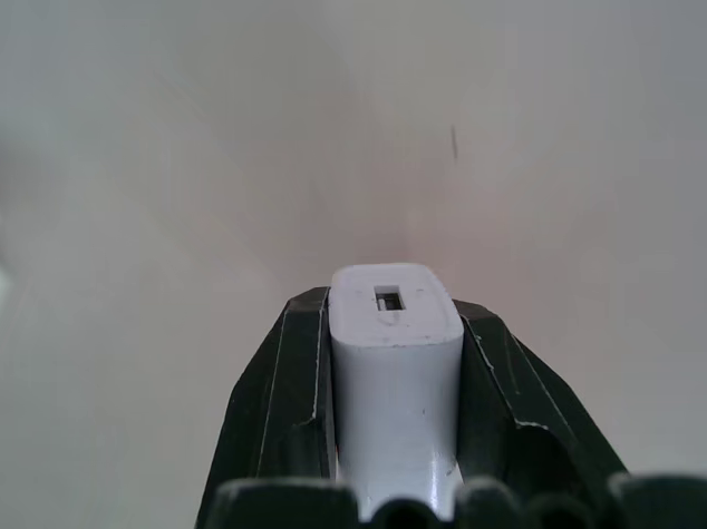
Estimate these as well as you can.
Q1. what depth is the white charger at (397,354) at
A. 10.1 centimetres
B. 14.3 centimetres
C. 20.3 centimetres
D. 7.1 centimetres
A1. D. 7.1 centimetres

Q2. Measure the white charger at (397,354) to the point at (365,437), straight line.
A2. 1.7 centimetres

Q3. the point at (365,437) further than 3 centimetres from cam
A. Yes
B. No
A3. A. Yes

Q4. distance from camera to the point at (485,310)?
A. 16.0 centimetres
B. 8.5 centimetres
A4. B. 8.5 centimetres

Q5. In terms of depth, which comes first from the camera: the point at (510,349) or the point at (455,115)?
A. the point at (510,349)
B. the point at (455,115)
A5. A. the point at (510,349)

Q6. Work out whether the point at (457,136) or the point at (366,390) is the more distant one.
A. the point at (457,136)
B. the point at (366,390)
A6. A. the point at (457,136)

